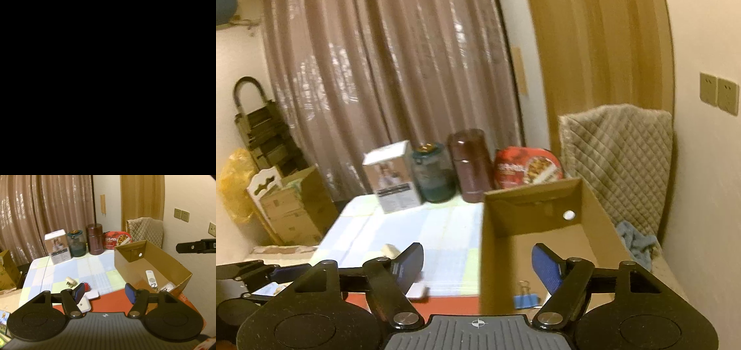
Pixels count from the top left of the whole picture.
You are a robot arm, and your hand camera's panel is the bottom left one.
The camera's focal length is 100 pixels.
What is the length of the brown canister @ [96, 239] at its widest or tallest, whichever is longer (centimetres)? 21.1 cm
Need the farther of the white remote @ [151, 278] and the white carton @ [57, 246] from the camera. the white carton
Do you think the red food pack @ [117, 239] or the open cardboard box @ [162, 261] is closer to the camera? the open cardboard box
If I'm looking through this camera, how far away is the brown canister @ [96, 239] (centimetres)? 62.3 cm
